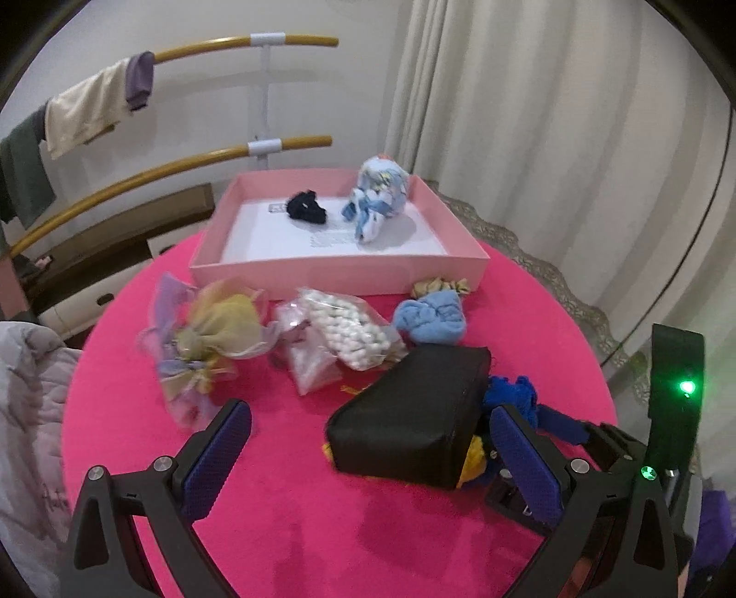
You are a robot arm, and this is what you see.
Q1. Determine whether the surface at (x=527, y=180) is positioned farther from the camera than the surface at (x=318, y=186).
A1. yes

Q2. Estimate the real-world distance between the surface at (x=439, y=402) and the fuzzy round pink counter @ (x=285, y=525).
A2. I'd say 12.5cm.

Q3. Compared with the fuzzy round pink counter @ (x=285, y=525), is the shallow pink rectangular tray @ (x=341, y=274) closer to the camera?
A3. no

